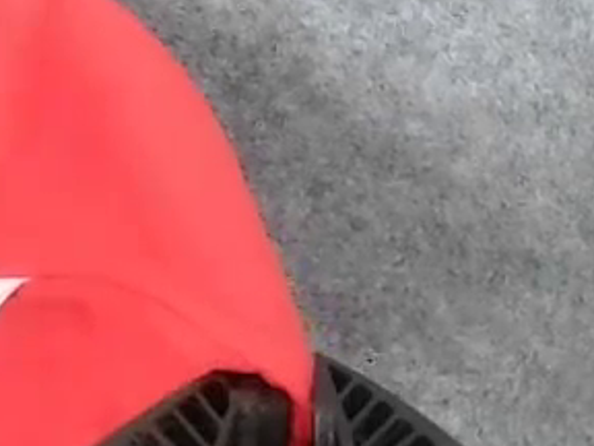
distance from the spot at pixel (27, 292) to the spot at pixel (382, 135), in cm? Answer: about 13.4 centimetres
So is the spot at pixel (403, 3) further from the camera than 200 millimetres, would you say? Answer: yes
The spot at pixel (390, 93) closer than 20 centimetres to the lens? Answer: no
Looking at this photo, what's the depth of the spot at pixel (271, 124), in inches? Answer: about 12.3 inches
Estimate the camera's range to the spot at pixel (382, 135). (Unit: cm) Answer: about 32.0 centimetres
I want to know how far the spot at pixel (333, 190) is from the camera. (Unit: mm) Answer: about 315 millimetres
